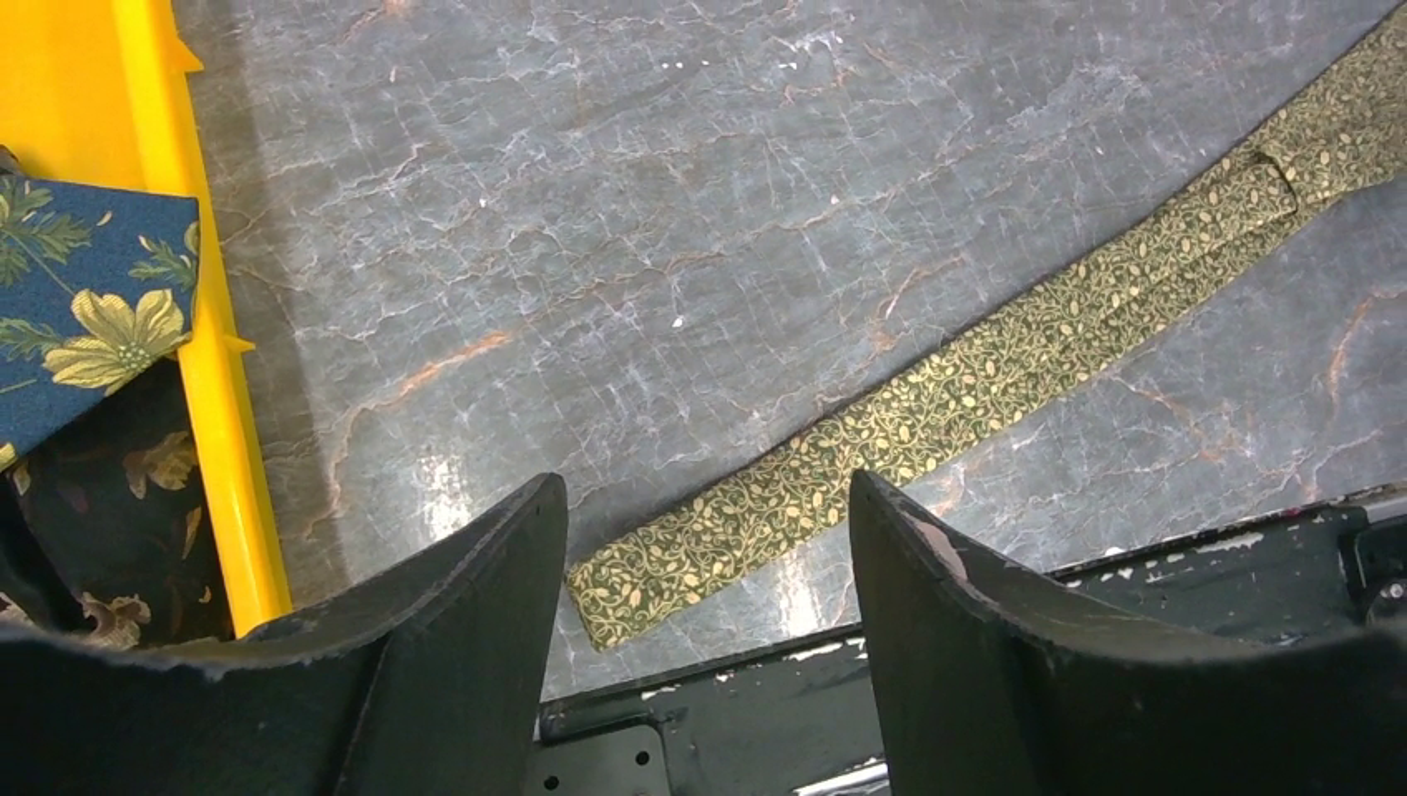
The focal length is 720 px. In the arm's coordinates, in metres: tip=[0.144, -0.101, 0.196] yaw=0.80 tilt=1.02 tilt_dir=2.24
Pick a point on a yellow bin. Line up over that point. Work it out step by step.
Yellow bin: at (95, 98)
Going straight down, the gripper lands at: (627, 489)
Offset right in the image ≈ -0.227 m
Offset up in the image ≈ 0.166 m
Image right, in the arm's axes = (cos(yaw), sin(yaw)) = (cos(0.80), sin(0.80)) = (0.697, 0.717)
Image up, in the arm's axes = (-sin(yaw), cos(yaw)) = (-0.717, 0.697)
Move = offset right · image right + offset up · image up = -0.227 · (0.697, 0.717) + 0.166 · (-0.717, 0.697) = (-0.277, -0.047) m
Target = tip + move = (0.144, -0.101) + (-0.277, -0.047) = (-0.133, -0.148) m
Distance to move = √((-0.277)² + (-0.047)²) = 0.281 m
Lined up before the move (within 0.02 m)? 0.281 ≥ 0.02, so no
